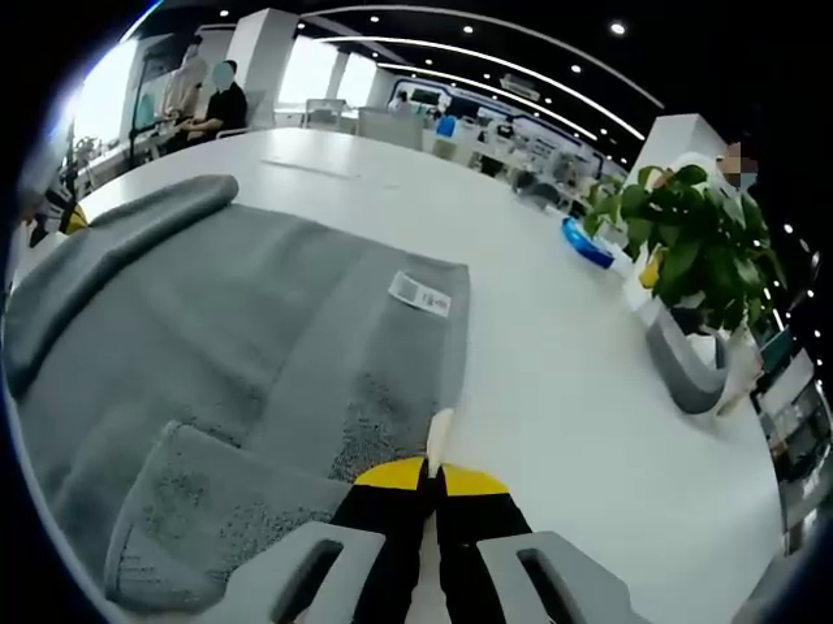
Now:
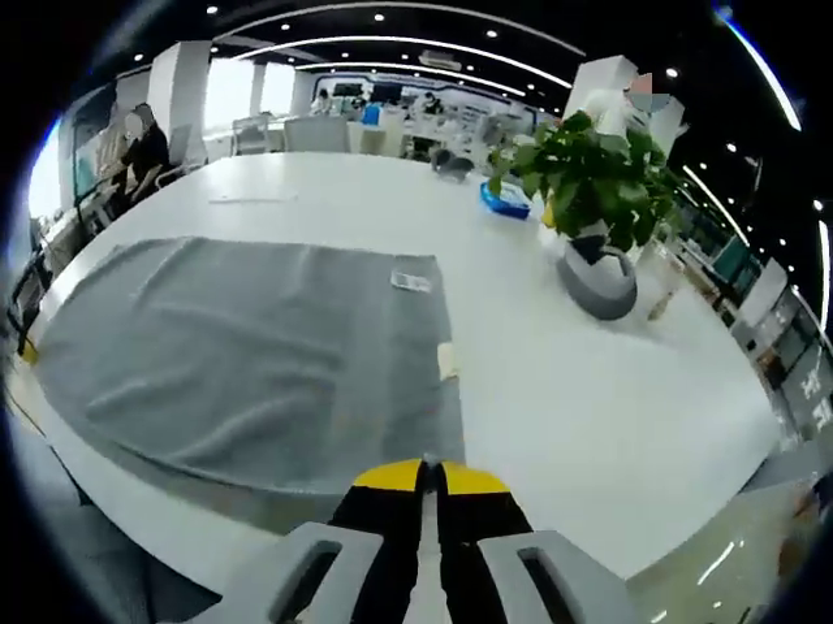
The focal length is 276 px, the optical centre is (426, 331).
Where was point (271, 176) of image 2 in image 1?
[336, 152]
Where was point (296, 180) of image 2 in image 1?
[362, 162]
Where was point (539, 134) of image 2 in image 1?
[646, 177]
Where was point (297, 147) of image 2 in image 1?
[368, 134]
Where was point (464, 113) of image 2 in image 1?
[534, 146]
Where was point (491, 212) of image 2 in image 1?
[573, 251]
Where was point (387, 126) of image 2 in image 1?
[460, 140]
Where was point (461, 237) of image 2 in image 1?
[552, 274]
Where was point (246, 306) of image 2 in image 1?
[252, 300]
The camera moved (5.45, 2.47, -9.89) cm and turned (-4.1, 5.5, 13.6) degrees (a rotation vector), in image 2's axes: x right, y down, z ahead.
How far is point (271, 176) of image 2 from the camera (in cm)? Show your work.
Same point in image 1: (336, 152)
Lens distortion: too large to triangulate
Depth ≈ 58.6 cm
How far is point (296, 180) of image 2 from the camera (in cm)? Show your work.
Same point in image 1: (362, 162)
Lens distortion: too large to triangulate
Depth ≈ 56.9 cm
